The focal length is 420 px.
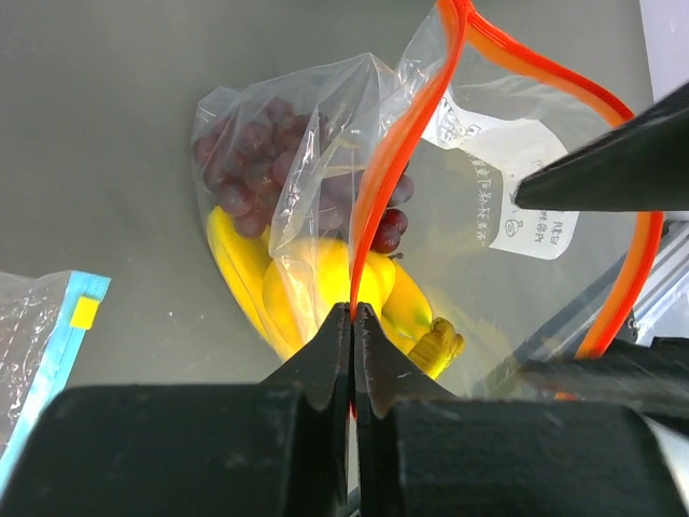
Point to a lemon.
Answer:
[323, 285]

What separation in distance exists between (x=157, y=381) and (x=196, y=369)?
0.087 feet

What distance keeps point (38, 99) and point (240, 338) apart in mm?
199

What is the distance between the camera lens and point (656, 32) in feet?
1.80

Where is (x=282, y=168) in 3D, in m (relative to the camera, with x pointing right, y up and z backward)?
(-0.041, 0.055, -0.254)

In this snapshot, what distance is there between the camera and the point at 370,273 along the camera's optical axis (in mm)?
264

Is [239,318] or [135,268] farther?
[239,318]

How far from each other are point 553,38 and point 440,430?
0.54 m

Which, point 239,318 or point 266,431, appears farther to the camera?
point 239,318

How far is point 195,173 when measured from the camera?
0.29m

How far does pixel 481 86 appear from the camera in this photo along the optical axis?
0.41 meters

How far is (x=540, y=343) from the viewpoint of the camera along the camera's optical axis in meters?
0.50

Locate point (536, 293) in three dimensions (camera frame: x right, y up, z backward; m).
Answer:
(0.217, -0.040, -0.486)

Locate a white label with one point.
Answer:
(549, 233)

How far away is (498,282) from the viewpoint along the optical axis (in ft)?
1.49

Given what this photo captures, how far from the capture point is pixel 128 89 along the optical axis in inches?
10.51

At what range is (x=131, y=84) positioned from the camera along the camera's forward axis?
0.27m

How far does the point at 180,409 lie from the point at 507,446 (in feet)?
0.08

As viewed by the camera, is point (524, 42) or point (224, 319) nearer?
point (224, 319)
